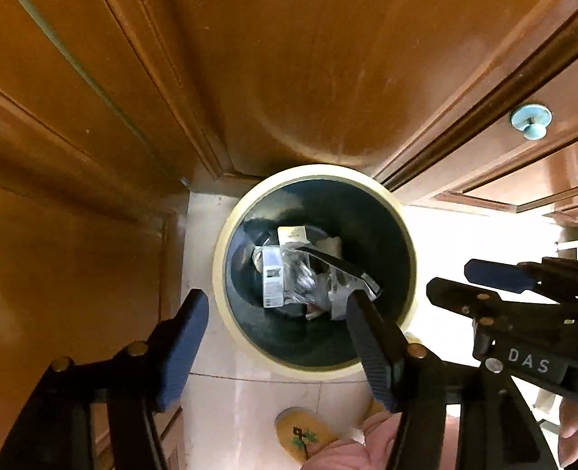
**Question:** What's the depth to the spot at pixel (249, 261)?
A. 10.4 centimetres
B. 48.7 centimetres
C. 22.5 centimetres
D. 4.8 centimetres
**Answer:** B

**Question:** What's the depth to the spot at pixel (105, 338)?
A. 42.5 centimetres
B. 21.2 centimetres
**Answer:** B

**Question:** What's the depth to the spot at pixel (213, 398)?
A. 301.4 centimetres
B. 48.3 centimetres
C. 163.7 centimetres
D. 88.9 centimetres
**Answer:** B

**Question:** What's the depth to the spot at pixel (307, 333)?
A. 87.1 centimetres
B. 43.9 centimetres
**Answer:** B

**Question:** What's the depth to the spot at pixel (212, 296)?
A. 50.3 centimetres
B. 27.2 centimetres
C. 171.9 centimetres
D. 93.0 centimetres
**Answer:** A

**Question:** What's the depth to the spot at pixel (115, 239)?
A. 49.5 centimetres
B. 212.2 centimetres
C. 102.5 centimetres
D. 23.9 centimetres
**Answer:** D

